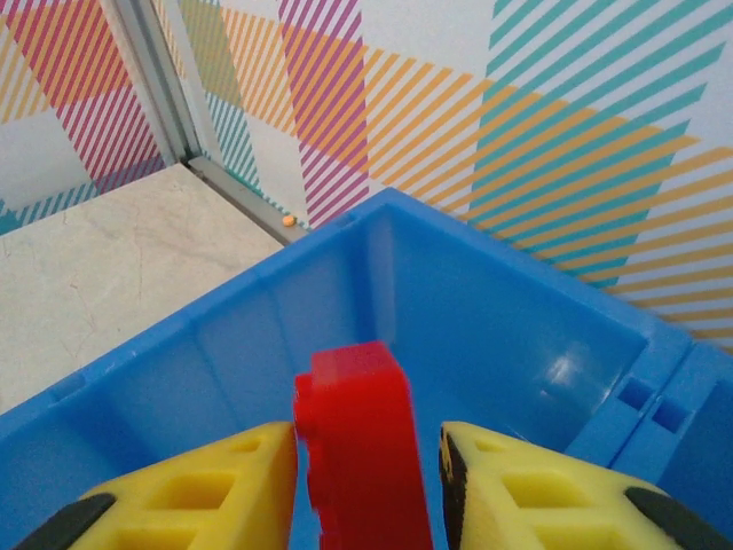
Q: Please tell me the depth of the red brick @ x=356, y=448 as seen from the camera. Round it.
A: 3 in
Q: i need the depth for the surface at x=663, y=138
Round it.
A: 6 in
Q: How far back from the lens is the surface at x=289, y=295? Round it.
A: 8 in
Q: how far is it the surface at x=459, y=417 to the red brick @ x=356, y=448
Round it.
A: 7 in
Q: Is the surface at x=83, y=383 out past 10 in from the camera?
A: nope
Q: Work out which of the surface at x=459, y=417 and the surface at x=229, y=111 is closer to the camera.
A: the surface at x=459, y=417
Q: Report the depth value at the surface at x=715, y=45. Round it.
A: 6 in
